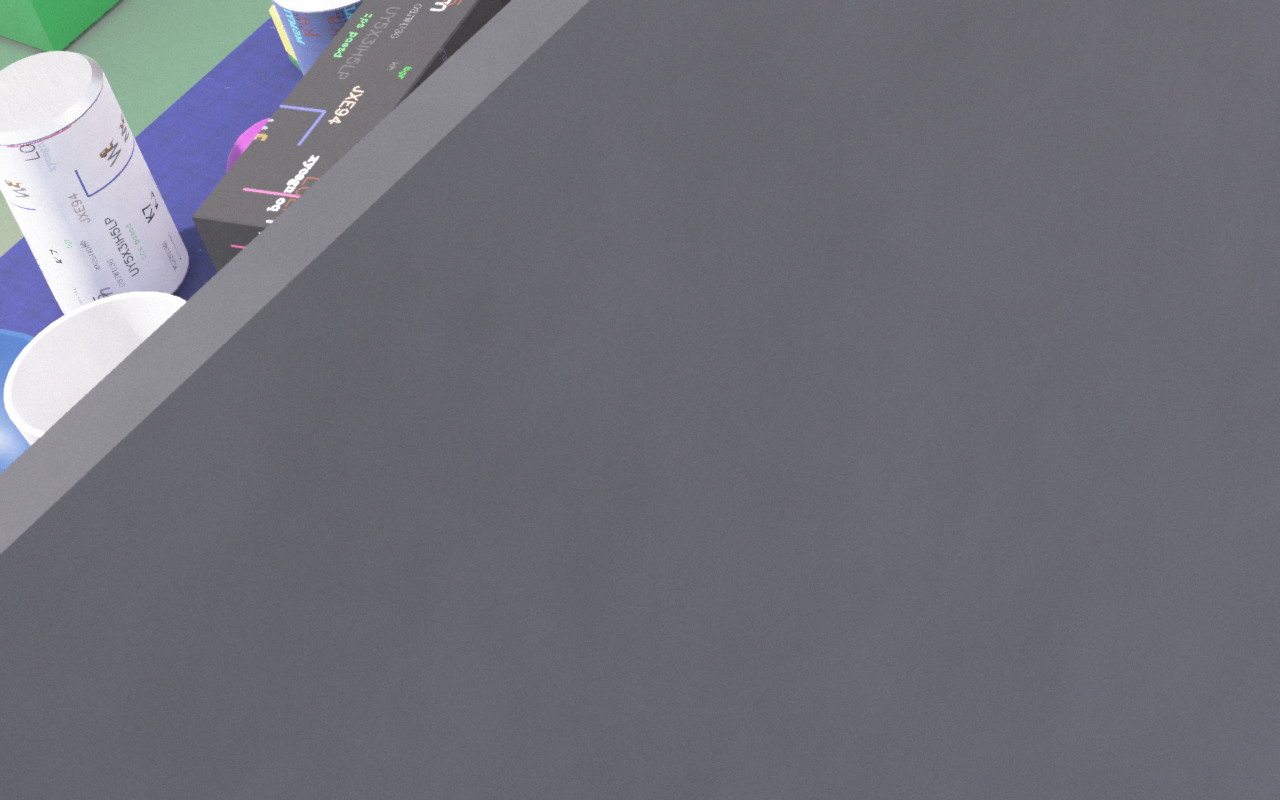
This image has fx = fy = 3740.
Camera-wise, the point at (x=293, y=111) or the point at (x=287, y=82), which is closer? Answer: point at (x=293, y=111)
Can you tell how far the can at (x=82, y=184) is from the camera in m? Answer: 1.72
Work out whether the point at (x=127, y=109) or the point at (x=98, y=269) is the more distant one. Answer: point at (x=127, y=109)
